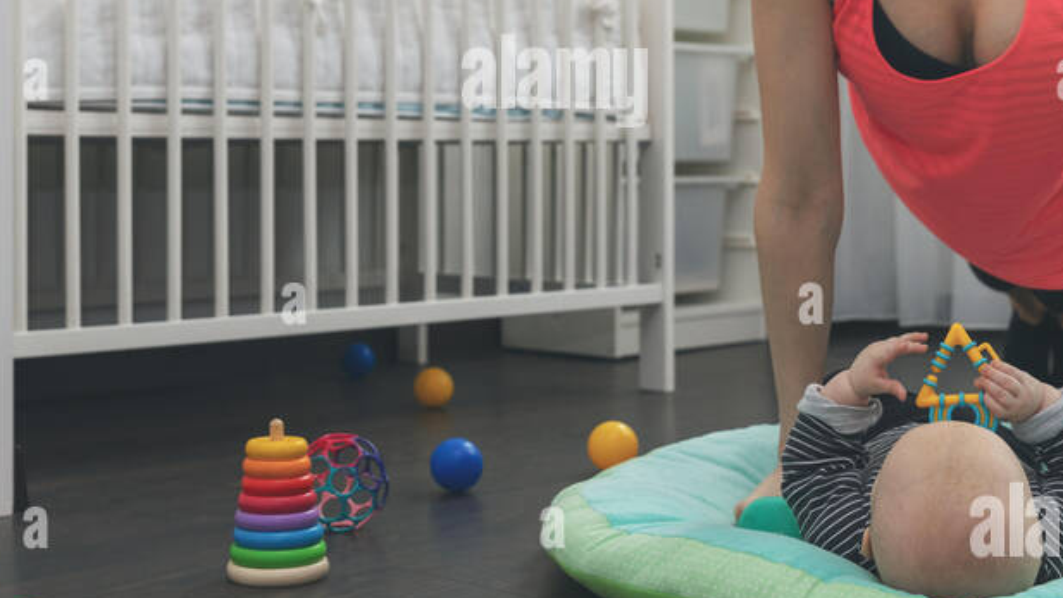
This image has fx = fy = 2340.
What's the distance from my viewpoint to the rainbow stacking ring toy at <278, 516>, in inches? 93.7 in
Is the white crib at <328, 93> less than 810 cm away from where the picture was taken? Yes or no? yes
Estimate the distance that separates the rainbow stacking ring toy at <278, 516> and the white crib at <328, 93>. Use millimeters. 1024 mm
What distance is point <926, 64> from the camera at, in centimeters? 245.8 cm
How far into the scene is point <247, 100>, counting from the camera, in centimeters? 318.6 cm
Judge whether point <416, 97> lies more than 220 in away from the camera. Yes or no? no
